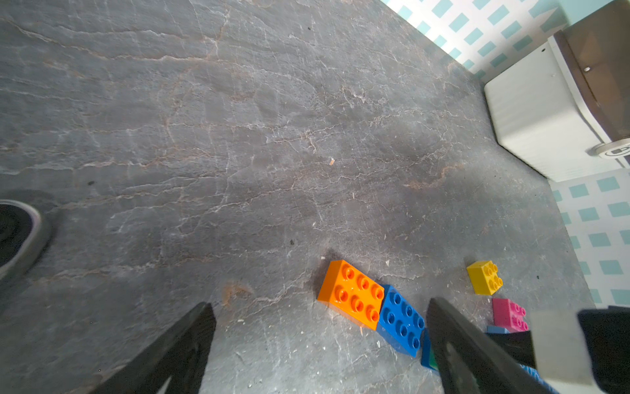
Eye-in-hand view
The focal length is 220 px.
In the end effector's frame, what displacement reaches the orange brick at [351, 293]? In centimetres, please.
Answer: Right by 2.6 cm; down by 5.5 cm; forward by 5.7 cm.
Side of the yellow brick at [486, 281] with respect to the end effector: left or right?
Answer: Right.
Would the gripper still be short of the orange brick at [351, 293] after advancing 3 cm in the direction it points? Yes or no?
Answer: Yes.
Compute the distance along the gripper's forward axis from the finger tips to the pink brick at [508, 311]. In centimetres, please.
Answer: ~12.3 cm.
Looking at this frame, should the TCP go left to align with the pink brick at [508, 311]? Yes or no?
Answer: No.
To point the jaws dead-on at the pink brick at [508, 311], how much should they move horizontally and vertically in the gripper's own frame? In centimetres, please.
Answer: Right by 24.4 cm; down by 16.6 cm.
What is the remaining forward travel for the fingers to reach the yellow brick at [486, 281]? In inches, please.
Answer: ~5.3 in.
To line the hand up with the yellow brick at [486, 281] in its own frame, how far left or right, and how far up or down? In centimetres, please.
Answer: Right by 21.0 cm; down by 12.8 cm.
